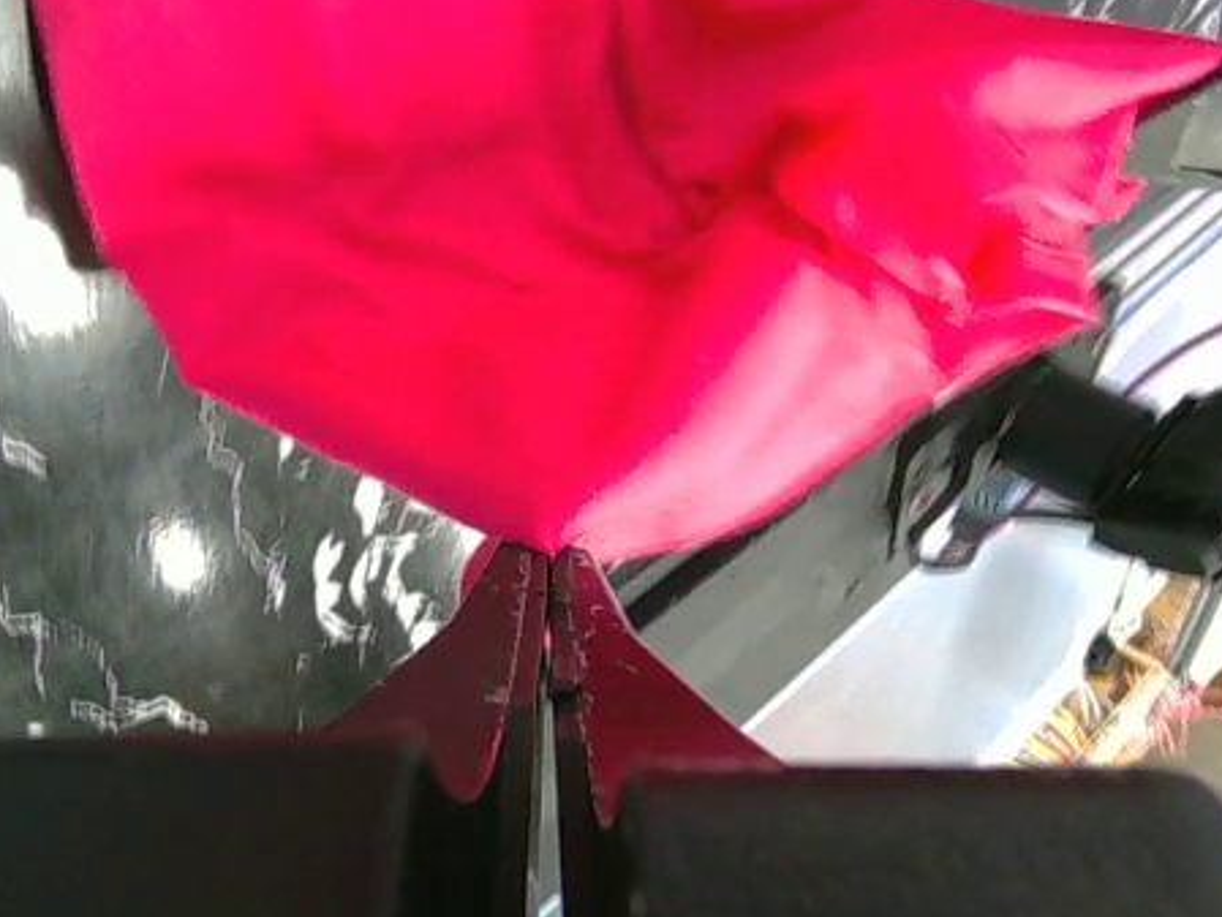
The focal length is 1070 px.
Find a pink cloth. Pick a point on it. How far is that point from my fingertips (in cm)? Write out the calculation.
Where the fingertips would meet: at (550, 567), depth ≈ 14.9 cm
Pink cloth: at (510, 153), depth ≈ 24.0 cm
Ahead = object depth − fingertip depth = 24.0 − 14.9 = 9.1 cm
Right of the fingertips ≈ -1.0 cm
Down from the fingertips ≈ -8.2 cm
Total distance = √(ahead² + right² + down²) = √(9.1² + (-1.0)² + (-8.2)²) = 12.3 cm
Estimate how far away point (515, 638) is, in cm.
10.3
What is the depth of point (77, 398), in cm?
21.0
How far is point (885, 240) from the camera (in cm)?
21.2
